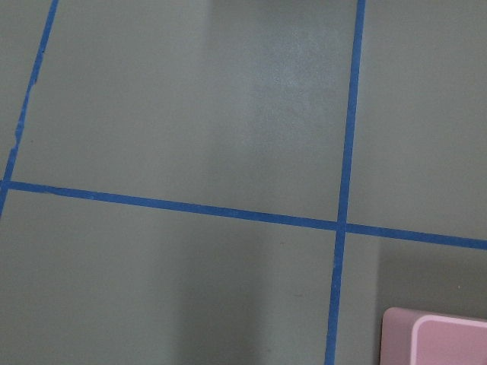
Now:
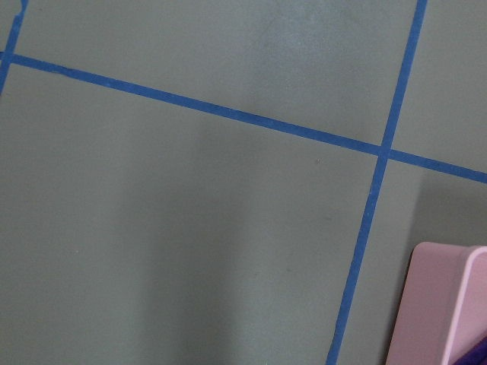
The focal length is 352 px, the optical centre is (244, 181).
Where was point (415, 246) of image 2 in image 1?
[384, 312]
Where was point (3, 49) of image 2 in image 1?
[2, 178]
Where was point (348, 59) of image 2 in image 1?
[296, 149]
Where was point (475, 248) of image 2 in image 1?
[418, 318]
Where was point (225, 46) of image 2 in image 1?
[189, 152]
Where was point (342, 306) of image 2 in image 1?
out of view
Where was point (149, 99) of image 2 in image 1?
[128, 206]
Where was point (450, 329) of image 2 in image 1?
out of view
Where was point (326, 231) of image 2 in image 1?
[298, 308]
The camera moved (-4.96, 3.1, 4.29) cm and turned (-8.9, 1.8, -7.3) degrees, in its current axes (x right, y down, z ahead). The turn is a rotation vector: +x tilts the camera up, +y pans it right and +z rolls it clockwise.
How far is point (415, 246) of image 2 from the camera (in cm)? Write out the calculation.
Same point in image 1: (384, 312)
Lens distortion: small
Corrected for the turn = (384, 312) rotated by (8.9, -1.8, 7.3) degrees = (352, 267)
Parallax in x = 352 - 415 = -63 px
Pixels from centre = 352 - 244 = 108 px
Depth = (focal length * move right - pixels from centre * move ahead) / parallax = (352 * (-4.96) - 108 * 4.29) / (-63) = (-1745.92 - 463.32) / (-63) = -2209.24 / (-63) = 35.1 cm
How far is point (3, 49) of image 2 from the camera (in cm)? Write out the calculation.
Same point in image 1: (2, 178)
Lens distortion: small
Corrected for the turn = (2, 178) rotated by (8.9, -1.8, 7.3) degrees = (-14, 89)
Parallax in y = 89 - 49 = 40 px
Pixels from centre = 89 - 181 = -92 px
Depth = (focal length * move down - pixels from centre * move ahead) / parallax = (352 * 3.1 - (-92) * 4.29) / 40 = (1091.2 - (-394.68)) / 40 = 1485.88 / 40 = 37.1 cm
